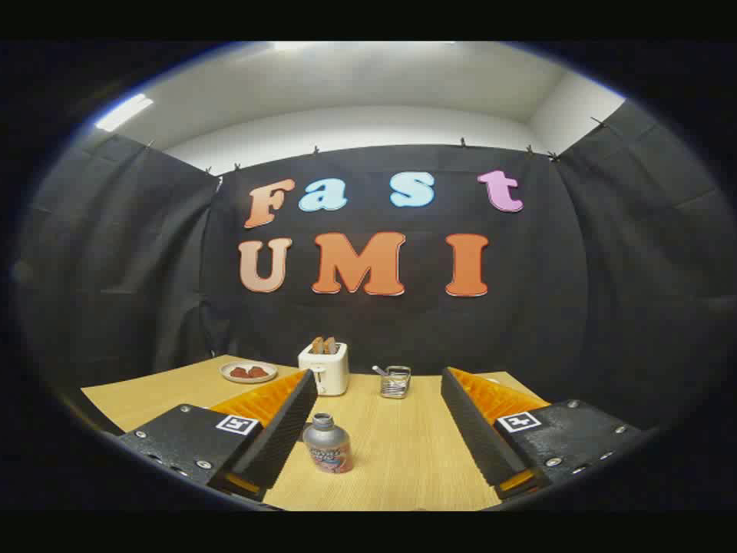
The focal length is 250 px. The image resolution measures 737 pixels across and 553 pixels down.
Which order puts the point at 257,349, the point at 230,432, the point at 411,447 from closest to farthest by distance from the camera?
the point at 230,432 < the point at 411,447 < the point at 257,349

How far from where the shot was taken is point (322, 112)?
139.0 cm

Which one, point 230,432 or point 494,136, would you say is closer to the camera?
point 230,432

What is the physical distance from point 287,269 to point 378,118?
126.5cm

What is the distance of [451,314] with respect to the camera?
91.5 cm

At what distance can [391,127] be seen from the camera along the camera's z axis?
4.352 feet

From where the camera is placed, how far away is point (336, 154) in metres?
1.071

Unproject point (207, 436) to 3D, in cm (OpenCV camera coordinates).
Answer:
(-6.0, 6.6, 5.9)

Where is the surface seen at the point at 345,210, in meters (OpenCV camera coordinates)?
(-0.096, -0.318, 1.026)

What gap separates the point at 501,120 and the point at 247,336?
7.345 feet

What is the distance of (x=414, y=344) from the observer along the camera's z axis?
3.039 feet

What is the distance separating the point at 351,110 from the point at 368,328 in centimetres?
162.0

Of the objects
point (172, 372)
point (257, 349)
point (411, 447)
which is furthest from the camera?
point (257, 349)

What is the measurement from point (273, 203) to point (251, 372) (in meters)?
0.859

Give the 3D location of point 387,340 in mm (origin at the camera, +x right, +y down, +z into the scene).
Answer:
(73, 285, 945)

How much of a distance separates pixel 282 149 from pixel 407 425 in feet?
5.654

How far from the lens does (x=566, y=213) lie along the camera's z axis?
2.835ft

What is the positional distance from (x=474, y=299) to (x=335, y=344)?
56.4 centimetres

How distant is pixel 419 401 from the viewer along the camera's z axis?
653 millimetres

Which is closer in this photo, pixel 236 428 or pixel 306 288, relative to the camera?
pixel 236 428

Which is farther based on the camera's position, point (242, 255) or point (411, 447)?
point (242, 255)

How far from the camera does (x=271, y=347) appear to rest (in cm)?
102.3

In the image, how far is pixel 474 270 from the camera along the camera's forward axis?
3.006 ft
